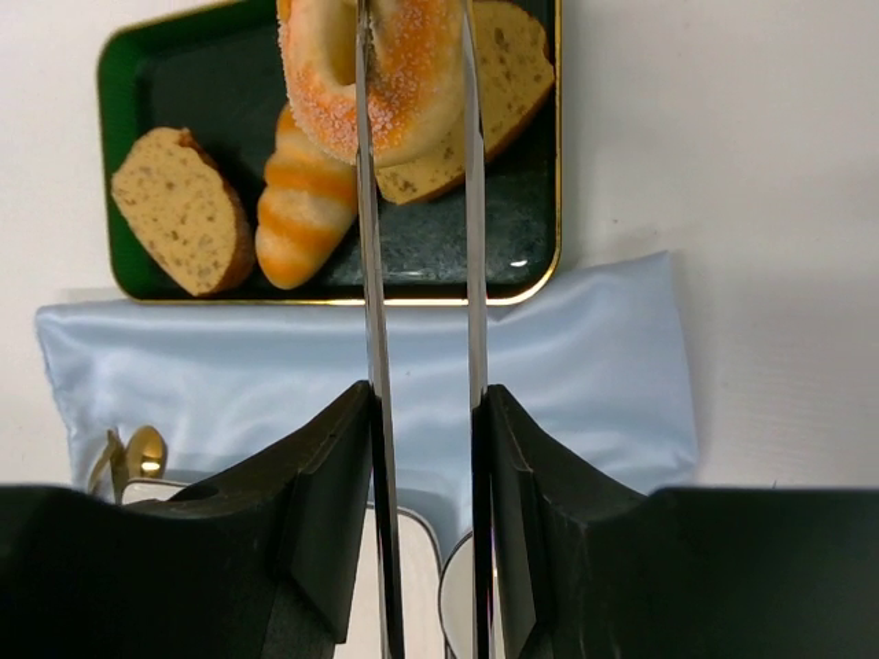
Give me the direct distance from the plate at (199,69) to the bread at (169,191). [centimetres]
8.6 centimetres or so.
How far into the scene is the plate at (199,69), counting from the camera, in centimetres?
Somewhere near 35.2 centimetres.
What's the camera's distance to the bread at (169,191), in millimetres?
Looks like 340 millimetres.
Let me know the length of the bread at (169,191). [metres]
About 0.116 metres, I think.
